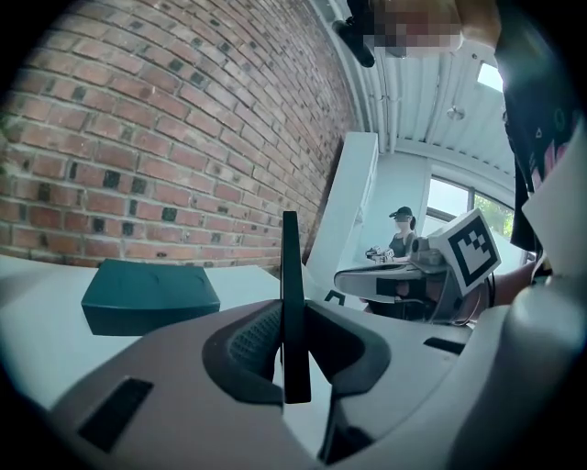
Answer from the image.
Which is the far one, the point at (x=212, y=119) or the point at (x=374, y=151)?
the point at (x=374, y=151)
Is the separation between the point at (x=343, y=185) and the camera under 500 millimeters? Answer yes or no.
no
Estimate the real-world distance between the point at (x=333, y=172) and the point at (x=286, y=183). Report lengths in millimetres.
around 685 millimeters
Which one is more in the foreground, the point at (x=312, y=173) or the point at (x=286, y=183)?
the point at (x=286, y=183)
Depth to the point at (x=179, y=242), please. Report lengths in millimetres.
around 377 millimeters
